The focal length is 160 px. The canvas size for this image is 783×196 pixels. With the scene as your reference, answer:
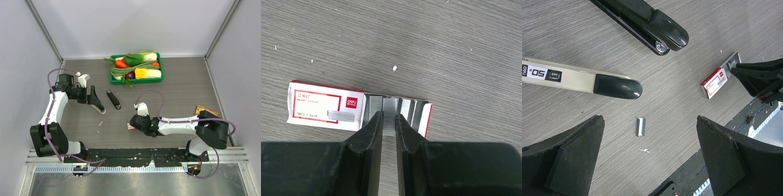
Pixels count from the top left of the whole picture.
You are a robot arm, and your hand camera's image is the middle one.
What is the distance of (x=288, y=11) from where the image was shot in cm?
14.6

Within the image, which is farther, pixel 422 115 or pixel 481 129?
pixel 481 129

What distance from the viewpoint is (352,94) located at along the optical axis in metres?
0.148

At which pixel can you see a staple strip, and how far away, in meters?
(389, 106), 0.146 meters

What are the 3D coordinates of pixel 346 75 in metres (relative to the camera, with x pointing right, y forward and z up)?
(-0.045, 0.157, 0.022)

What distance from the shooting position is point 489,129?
17.7 cm

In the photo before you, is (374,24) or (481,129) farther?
(481,129)

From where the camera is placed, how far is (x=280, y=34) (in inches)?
5.82

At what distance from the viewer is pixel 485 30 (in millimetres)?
163

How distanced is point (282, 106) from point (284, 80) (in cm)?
2.5

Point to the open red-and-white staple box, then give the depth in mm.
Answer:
(322, 106), 147 mm

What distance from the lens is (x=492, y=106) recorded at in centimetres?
17.4

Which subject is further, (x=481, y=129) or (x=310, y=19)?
(x=481, y=129)

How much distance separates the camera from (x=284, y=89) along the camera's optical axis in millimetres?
154

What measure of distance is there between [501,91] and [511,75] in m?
0.020

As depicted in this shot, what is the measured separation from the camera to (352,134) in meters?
0.165

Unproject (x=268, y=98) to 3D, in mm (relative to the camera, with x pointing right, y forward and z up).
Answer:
(-120, 154, -1)

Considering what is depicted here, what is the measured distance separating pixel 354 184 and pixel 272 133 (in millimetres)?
152
